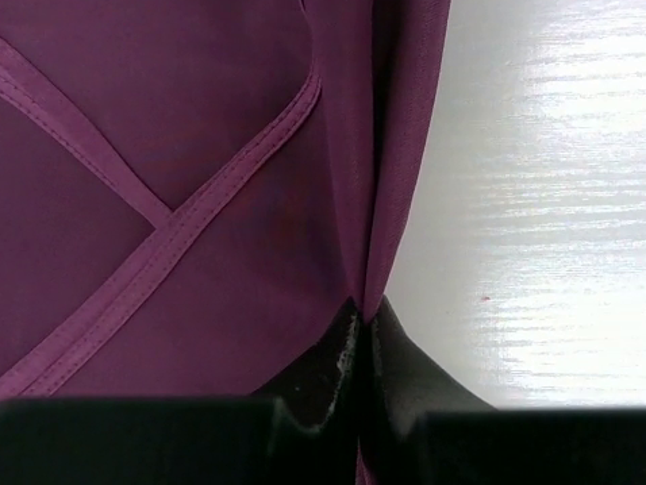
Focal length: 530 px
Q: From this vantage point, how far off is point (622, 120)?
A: 152 mm
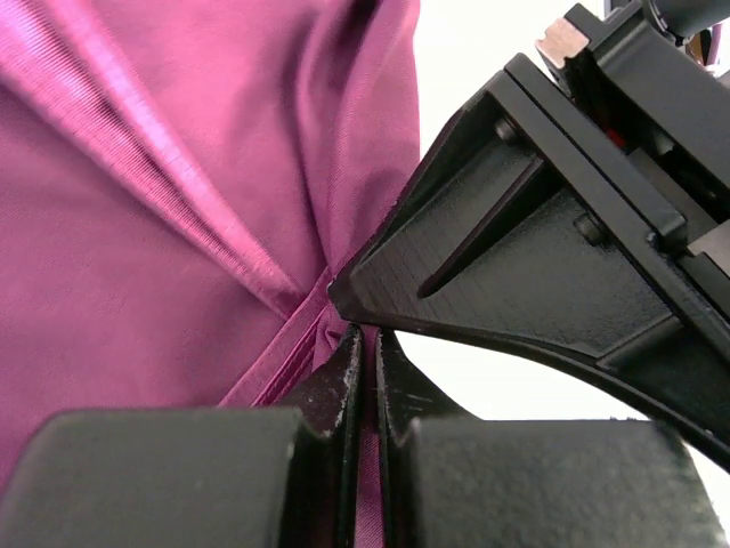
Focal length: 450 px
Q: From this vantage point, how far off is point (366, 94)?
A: 147 mm
